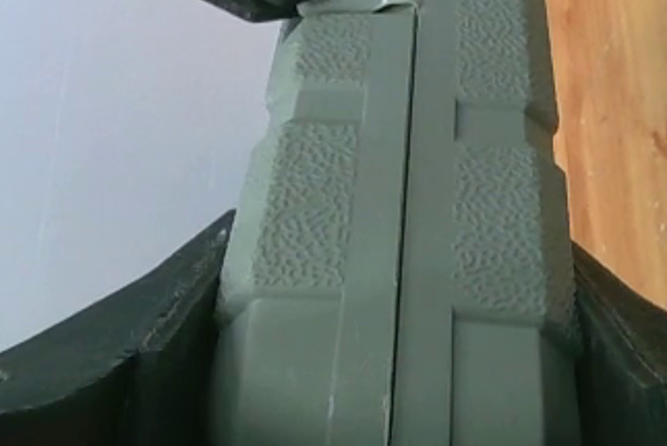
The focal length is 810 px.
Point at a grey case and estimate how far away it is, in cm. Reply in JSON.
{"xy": [398, 438], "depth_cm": 8.7}
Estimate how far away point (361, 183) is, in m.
0.105
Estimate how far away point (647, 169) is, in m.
0.373
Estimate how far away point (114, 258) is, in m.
0.744
